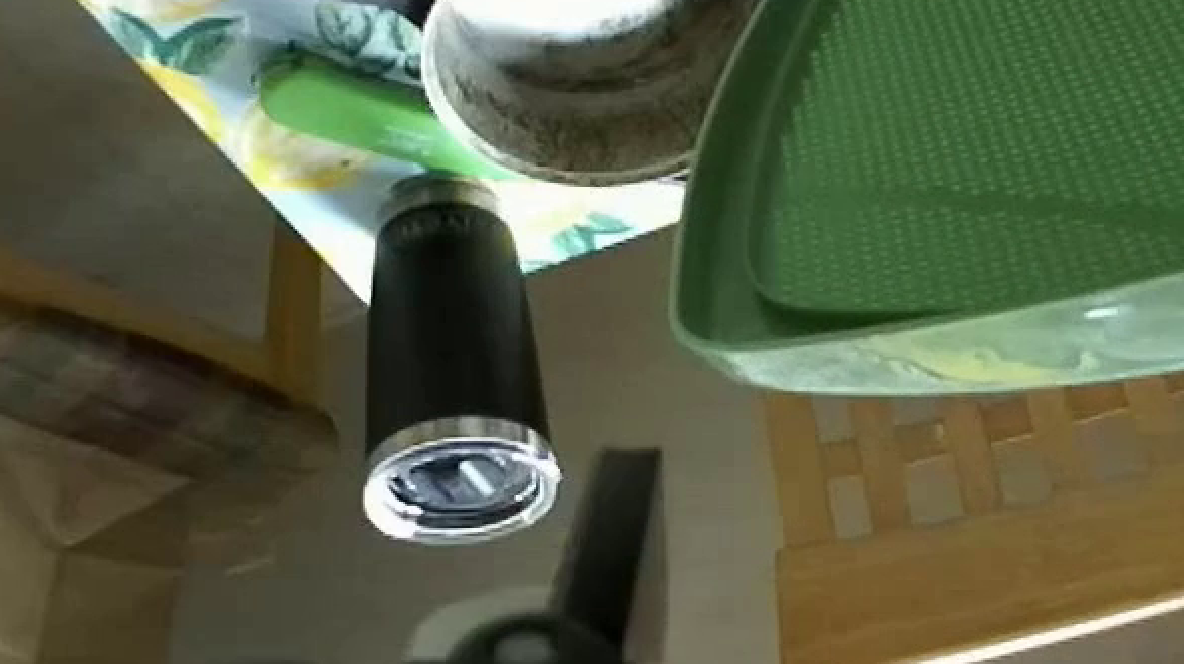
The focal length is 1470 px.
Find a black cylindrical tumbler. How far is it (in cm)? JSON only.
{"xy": [452, 327], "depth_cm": 72.2}
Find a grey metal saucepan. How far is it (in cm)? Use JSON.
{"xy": [595, 59], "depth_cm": 73.1}
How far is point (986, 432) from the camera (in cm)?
100.7
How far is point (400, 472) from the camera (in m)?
0.695
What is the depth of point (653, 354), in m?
1.790
